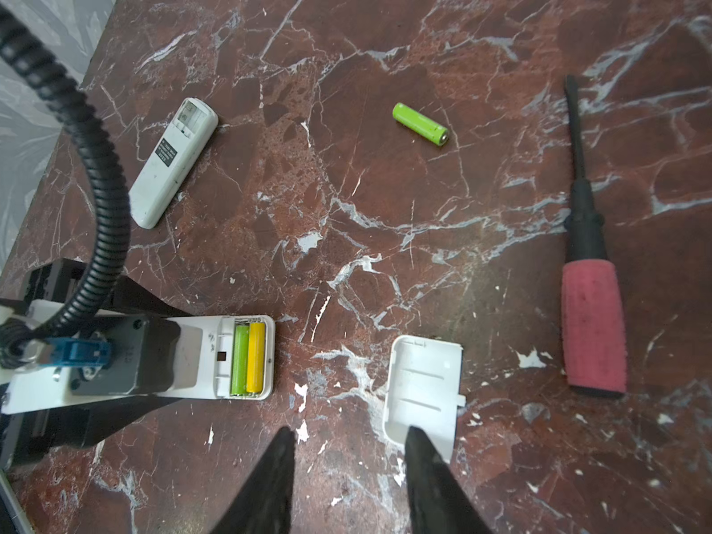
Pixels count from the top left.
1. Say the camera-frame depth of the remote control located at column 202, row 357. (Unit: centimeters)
21.0
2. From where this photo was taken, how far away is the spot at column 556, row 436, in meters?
0.146
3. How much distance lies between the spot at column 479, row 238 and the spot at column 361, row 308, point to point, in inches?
3.3
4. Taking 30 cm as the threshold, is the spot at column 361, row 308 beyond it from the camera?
no
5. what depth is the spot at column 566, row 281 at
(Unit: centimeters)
14.7
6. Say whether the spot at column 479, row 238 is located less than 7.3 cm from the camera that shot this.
no
